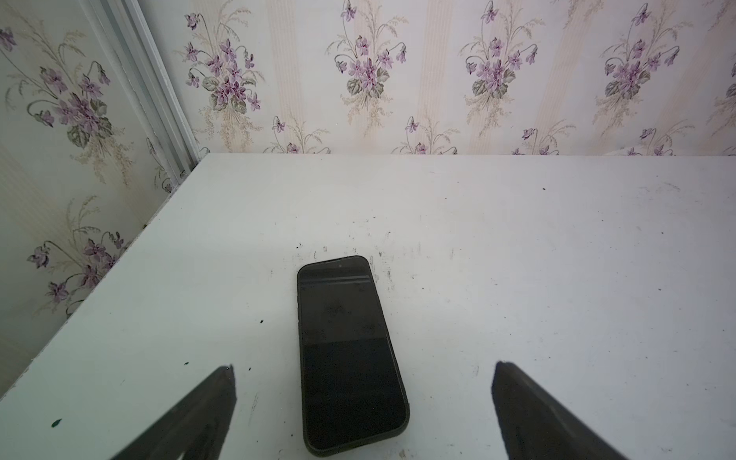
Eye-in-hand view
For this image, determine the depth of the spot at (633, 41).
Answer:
424 mm.
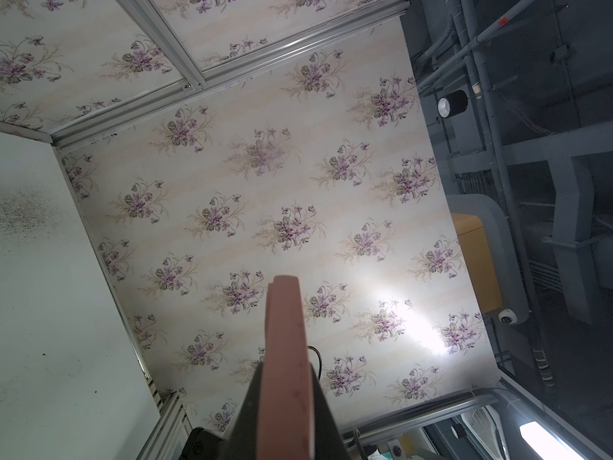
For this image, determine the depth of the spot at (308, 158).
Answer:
722 mm.
